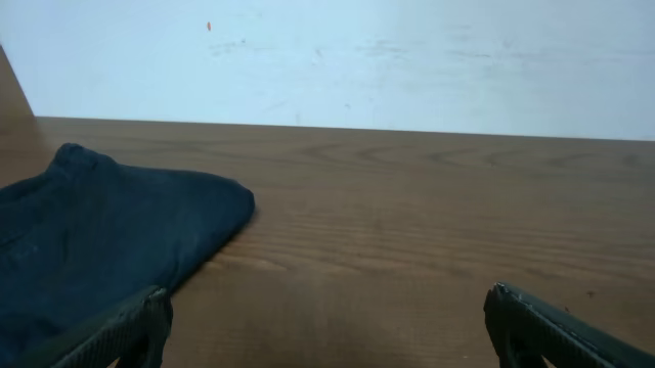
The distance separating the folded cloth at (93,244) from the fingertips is 29.1 cm.
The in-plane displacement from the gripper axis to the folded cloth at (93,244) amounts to 21.1 cm to the left and 10.6 cm down.
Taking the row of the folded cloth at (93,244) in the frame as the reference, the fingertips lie below it.
